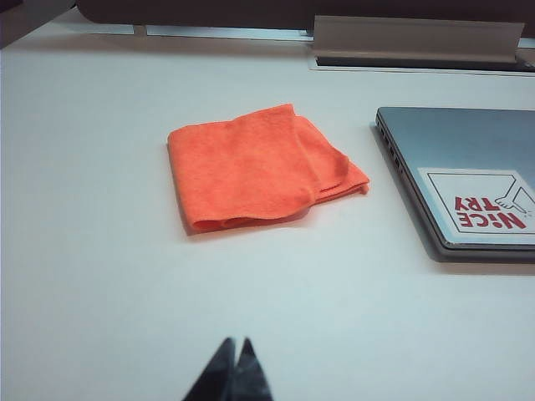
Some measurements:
By how much, and which way, is the silver-grey Dell laptop off to the side of the gripper? 179 mm right
If the gripper were to line up with the white-and-red sticker, would it shift left or right? Right
Along the approach direction, how far is the orange rag past the fingertips? 261 mm
